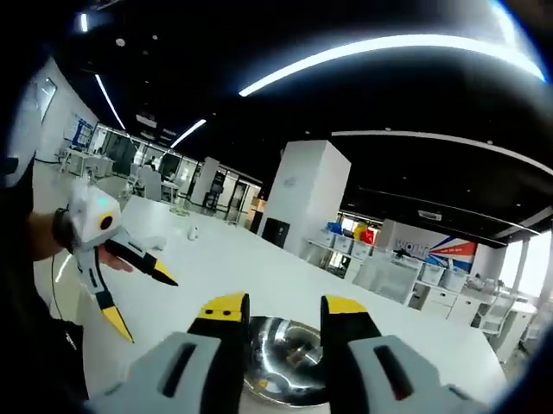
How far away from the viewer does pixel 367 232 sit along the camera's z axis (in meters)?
2.206

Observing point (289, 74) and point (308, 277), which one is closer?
point (308, 277)

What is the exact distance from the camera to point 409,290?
91.7 centimetres

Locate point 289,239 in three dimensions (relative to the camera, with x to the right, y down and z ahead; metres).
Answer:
(0.068, 0.522, 2.971)

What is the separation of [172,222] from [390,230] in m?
8.453

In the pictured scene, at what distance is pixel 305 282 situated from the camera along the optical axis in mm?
823

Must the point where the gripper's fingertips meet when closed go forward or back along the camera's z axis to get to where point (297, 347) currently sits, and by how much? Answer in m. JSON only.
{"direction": "forward", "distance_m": 0.125}

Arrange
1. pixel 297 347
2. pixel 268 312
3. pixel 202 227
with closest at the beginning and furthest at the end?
pixel 297 347
pixel 268 312
pixel 202 227

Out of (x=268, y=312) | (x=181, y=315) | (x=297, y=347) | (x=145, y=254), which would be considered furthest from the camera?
(x=268, y=312)

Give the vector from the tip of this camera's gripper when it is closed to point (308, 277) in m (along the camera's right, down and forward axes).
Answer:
(0.117, 0.319, 0.795)

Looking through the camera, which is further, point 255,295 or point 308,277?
point 308,277

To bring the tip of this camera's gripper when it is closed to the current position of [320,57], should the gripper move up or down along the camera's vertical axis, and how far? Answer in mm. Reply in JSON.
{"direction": "up", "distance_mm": 1534}

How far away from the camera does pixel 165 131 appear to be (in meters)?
4.850

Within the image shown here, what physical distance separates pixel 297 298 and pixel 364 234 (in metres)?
1.901

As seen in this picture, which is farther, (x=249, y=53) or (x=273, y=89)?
(x=273, y=89)

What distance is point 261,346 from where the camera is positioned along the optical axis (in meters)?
0.249

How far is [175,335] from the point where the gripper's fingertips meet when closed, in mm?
95

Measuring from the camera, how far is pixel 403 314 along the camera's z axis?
24.67 inches

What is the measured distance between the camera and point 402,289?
967mm

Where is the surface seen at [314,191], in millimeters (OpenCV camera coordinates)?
(474, -271, 2937)

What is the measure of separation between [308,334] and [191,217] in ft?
4.541

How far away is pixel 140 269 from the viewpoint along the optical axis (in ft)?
0.676

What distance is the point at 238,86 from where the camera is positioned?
7.922 ft

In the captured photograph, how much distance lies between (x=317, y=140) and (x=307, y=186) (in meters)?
0.935

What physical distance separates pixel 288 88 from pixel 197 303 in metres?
2.729

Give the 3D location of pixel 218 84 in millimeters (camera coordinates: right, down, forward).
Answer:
(-1132, -2101, 2420)

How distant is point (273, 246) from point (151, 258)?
4.195 feet
